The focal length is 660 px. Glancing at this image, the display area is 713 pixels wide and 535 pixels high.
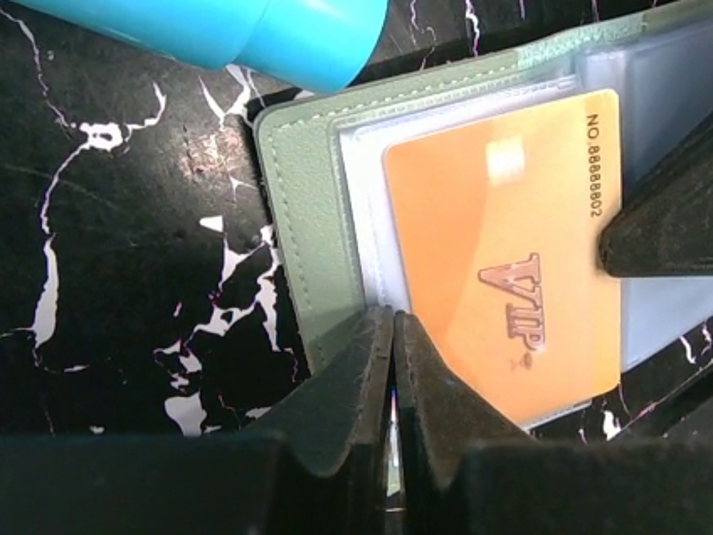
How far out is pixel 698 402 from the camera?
249mm

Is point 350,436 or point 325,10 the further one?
point 325,10

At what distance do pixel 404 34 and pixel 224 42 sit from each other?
0.053m

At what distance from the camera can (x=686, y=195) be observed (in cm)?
14.0

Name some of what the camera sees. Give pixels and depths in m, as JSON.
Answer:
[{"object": "orange credit card", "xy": [522, 251], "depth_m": 0.150}]

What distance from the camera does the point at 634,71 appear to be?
150mm

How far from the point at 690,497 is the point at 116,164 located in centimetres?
10.9

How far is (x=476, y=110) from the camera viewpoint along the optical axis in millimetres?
138

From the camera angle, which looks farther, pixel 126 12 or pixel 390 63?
pixel 390 63

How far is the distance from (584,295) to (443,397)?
84mm

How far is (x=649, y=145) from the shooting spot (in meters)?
0.161

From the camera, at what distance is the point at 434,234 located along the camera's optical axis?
14.3 centimetres

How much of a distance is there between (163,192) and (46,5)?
0.135ft

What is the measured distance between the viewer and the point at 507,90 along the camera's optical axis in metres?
0.141

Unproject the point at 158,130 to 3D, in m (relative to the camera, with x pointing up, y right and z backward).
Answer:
(0.025, -0.035, -0.119)

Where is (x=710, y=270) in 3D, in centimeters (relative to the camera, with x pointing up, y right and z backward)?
(-0.1, 8.3, -14.8)

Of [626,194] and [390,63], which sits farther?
[626,194]

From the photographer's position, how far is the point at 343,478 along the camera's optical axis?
4.1 cm
